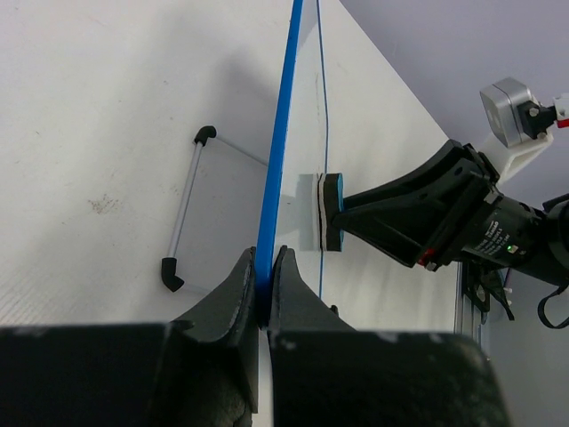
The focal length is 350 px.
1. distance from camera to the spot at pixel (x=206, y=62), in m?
0.366
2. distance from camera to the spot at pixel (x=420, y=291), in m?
0.470
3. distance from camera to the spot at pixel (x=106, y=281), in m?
0.232
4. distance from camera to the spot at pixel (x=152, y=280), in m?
0.251
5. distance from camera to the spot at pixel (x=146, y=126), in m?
0.293
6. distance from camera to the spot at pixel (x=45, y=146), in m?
0.238
